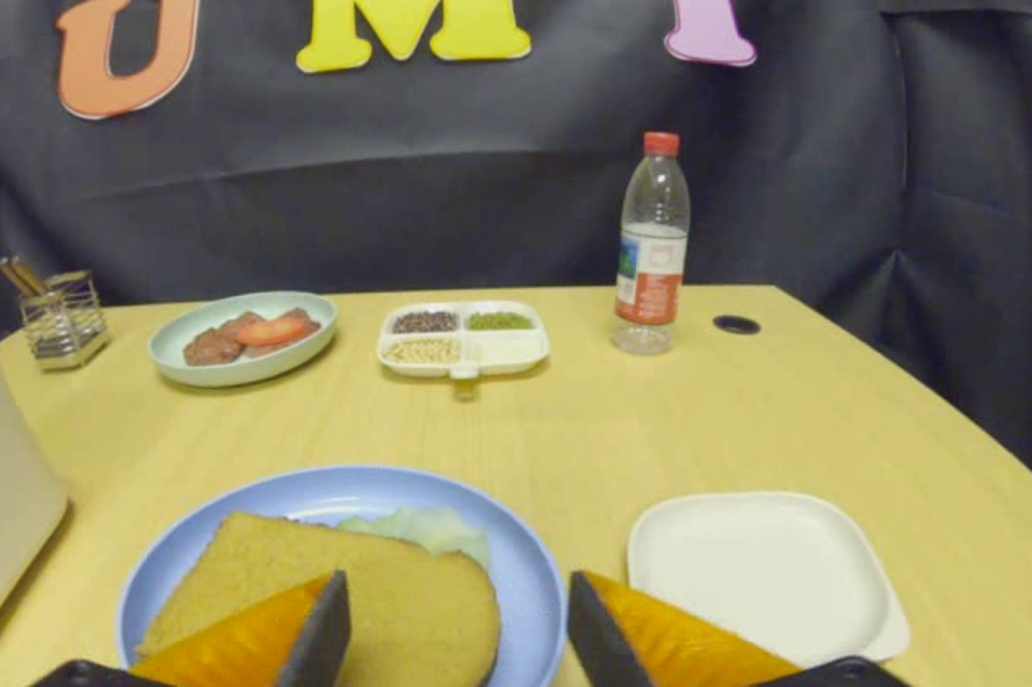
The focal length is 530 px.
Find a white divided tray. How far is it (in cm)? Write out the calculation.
Position in the image: (486, 350)
Edges: (376, 340), (548, 340)
Size in pixels = 548 - 376 = 172 px
True size ≈ 16.8 cm
Distance = focal length × true size / size in pixels = 530 × 16.8 / 172 = 51.8 cm
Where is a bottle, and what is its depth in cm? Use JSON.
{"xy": [653, 206], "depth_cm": 43.7}
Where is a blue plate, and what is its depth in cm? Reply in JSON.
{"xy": [326, 493], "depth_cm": 28.7}
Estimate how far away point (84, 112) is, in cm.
59.7
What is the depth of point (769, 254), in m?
0.812
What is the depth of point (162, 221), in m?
0.713
